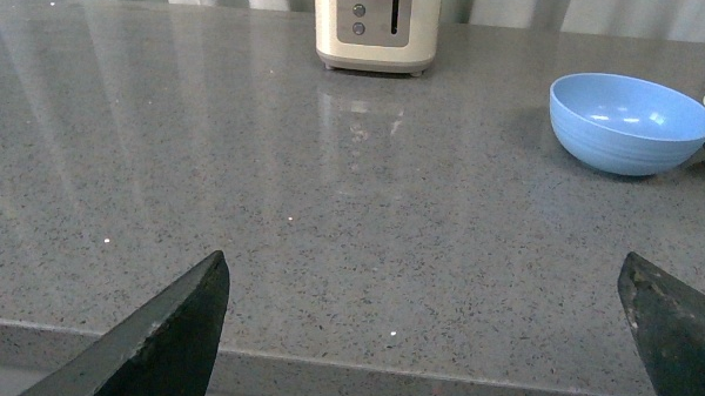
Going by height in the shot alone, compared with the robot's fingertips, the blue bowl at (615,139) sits higher.
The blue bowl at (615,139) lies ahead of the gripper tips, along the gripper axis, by 245 mm.
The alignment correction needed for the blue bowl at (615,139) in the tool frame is 176 mm right and 89 mm down.
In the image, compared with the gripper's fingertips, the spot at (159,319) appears lower.
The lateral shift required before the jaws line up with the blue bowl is 176 mm right.
